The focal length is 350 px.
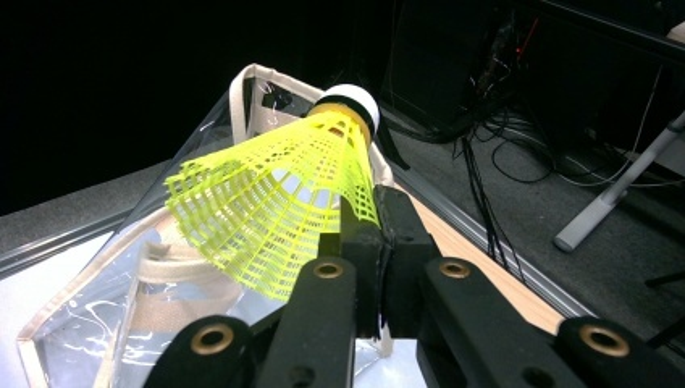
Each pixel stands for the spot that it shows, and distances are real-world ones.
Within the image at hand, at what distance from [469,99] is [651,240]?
0.896 meters

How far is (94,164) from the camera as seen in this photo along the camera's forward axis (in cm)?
104.1

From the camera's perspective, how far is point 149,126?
3.598 feet

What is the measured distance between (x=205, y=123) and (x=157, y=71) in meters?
0.895

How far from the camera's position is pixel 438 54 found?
1466 mm

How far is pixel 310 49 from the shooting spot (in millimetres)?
1431

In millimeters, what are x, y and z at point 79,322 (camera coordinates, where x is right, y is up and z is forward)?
(-242, -119, 322)

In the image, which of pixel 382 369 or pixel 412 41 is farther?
pixel 412 41

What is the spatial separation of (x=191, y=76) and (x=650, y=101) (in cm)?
165.1

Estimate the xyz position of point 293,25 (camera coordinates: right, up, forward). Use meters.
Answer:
(-0.176, 0.608, 1.264)

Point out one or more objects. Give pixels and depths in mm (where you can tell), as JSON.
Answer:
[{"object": "shuttlecock", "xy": [278, 204]}, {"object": "open bag", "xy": [121, 324], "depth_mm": 233}]

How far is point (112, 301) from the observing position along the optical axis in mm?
297

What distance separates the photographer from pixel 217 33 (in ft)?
3.565

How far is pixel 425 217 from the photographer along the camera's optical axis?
477 mm

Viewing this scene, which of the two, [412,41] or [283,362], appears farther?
[412,41]

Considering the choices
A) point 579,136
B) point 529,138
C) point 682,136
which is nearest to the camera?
point 682,136

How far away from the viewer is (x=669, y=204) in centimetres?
146.1

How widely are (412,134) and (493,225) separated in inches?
22.65
